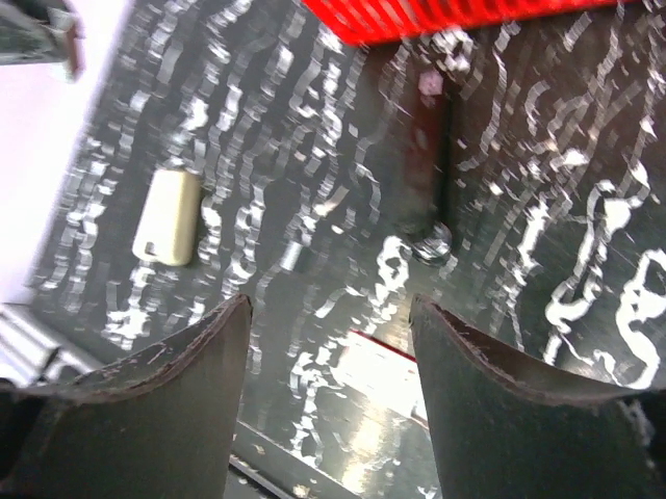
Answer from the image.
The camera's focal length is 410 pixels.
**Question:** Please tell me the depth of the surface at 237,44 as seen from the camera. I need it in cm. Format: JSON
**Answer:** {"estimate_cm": 48}

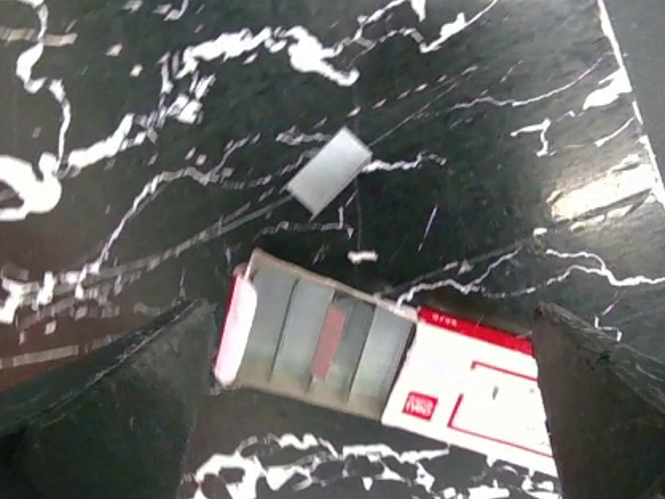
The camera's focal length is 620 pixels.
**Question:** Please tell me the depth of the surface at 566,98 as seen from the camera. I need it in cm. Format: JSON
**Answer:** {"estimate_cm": 17}

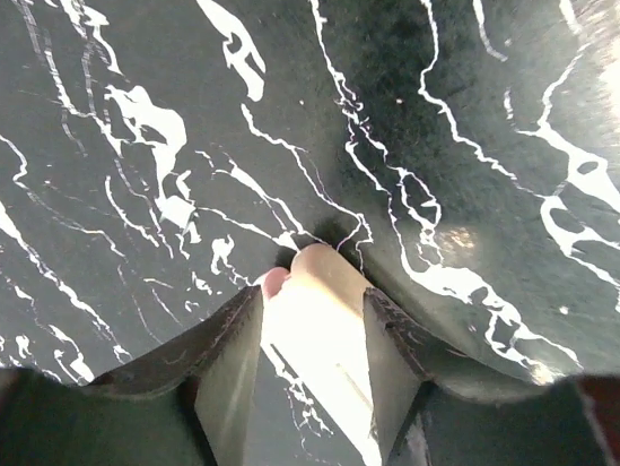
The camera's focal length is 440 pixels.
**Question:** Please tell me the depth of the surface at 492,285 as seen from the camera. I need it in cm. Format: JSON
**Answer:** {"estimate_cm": 17}

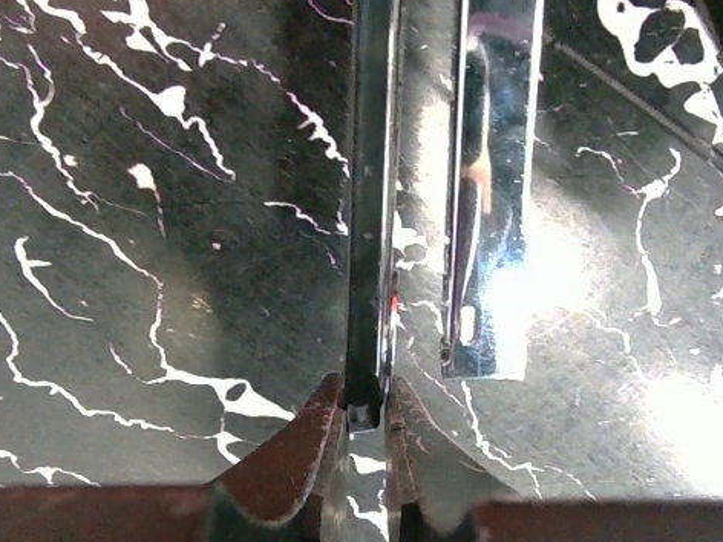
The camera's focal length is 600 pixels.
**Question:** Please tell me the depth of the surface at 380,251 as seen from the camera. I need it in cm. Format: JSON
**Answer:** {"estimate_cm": 12}

